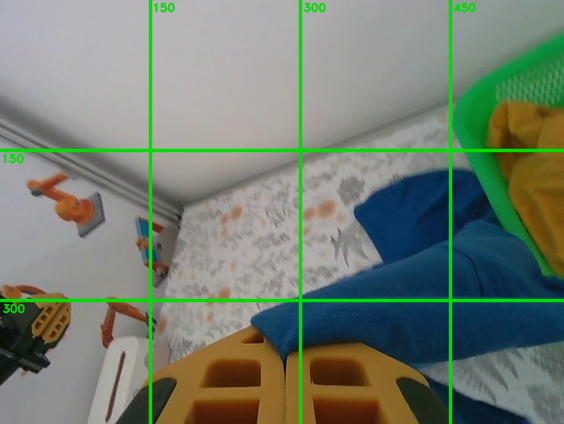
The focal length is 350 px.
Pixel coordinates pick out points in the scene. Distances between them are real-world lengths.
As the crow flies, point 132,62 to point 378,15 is 16.7 inches.
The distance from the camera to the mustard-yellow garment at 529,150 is 17.7 inches.
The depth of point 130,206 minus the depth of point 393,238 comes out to 16.6 inches.
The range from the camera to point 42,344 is 19.2 inches.
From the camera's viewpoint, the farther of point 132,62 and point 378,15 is point 132,62.
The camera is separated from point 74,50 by 24.1 inches.
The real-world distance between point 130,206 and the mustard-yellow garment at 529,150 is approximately 35.6 inches.
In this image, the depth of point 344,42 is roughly 21.2 inches.
